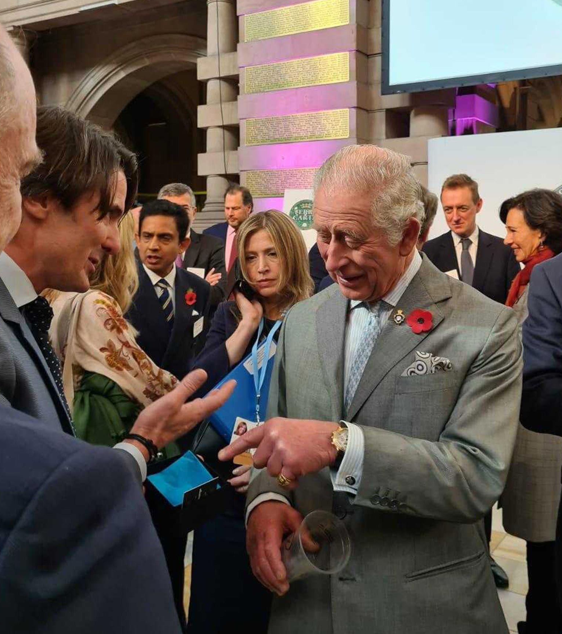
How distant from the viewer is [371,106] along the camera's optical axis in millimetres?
7598

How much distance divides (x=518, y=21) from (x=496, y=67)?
0.46 m

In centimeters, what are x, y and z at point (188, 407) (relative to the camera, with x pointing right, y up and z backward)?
(-19, -18, -125)

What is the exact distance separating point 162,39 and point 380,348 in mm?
9902

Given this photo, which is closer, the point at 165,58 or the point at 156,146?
the point at 165,58

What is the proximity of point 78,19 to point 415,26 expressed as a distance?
590cm

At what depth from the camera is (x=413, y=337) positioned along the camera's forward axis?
1328 millimetres

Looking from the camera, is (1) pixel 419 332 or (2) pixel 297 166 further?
(2) pixel 297 166

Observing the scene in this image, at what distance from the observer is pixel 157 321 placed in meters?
2.96

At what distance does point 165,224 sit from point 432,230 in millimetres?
3168

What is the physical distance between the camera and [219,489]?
1484 mm

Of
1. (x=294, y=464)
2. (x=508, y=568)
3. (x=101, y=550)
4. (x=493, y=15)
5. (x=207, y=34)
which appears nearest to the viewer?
(x=101, y=550)

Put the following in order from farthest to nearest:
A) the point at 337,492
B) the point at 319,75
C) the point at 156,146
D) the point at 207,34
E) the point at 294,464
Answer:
the point at 156,146
the point at 207,34
the point at 319,75
the point at 337,492
the point at 294,464

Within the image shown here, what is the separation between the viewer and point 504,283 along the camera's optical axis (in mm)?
4408

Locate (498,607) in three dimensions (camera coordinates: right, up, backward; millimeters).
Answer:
(459, -615, -1319)

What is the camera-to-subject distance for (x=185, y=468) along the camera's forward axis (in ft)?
4.85

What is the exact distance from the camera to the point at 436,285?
1.41 meters

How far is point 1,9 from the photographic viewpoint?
10273 mm

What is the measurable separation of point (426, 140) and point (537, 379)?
6.06m

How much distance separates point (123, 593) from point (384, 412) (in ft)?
2.94

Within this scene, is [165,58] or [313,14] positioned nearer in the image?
[313,14]

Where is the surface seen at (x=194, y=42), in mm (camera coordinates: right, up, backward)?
(-1344, 4247, -9634)

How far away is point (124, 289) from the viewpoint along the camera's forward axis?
6.72ft
